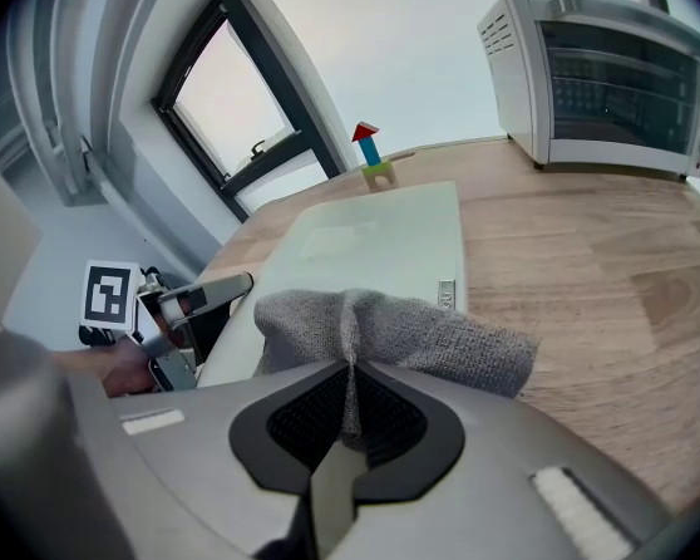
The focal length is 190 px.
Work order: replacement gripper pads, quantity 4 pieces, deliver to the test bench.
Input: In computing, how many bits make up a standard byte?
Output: Eight bits
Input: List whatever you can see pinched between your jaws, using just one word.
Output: Cloth
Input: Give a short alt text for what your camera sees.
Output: A robot gripper holds a grey cloth above a pale, flat object on a wooden table.
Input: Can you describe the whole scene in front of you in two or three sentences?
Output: My gripper is holding a grey cloth over a pale, flat, lidded object on a wooden tabletop. A small stack of colourful toy blocks stands behind it, with a toaster oven to the right and a dark-framed window to the left. At the far left, a hand is next to another device carrying a black and white square marker.
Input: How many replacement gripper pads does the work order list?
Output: 4 pieces
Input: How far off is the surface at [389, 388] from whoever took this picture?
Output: The surface at [389, 388] has a depth from the camera of 3.1 inches.
